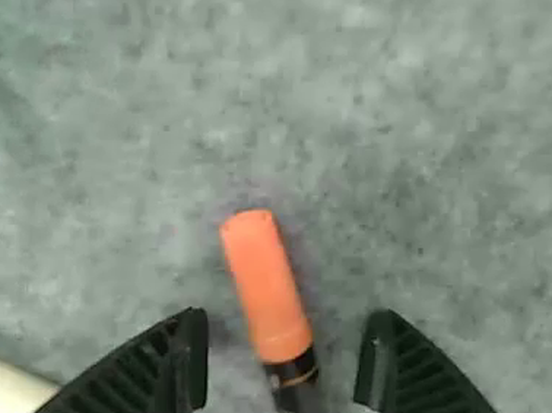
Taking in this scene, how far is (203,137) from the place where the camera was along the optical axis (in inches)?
4.45

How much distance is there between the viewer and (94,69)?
10.9 centimetres

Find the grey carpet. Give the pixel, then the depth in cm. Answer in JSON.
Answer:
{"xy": [482, 50], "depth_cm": 11.0}

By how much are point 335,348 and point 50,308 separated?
54mm

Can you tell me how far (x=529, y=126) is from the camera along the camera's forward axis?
114 mm

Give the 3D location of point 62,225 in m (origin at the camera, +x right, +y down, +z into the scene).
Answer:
(-0.038, 0.003, 0.117)

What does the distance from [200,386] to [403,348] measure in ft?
0.12

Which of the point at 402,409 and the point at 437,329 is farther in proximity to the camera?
the point at 437,329

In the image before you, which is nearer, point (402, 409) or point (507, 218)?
point (402, 409)

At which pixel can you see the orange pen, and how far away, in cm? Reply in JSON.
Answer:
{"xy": [266, 291], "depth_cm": 11.4}

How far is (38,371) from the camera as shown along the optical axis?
4.95 inches

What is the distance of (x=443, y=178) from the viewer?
0.381 feet

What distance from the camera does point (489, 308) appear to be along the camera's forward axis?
124 mm

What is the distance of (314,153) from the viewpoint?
11.4cm

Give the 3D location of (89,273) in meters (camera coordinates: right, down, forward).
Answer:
(-0.034, 0.012, 0.120)

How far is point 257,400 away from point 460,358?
4.0 cm

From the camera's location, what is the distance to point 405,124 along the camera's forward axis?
113 millimetres
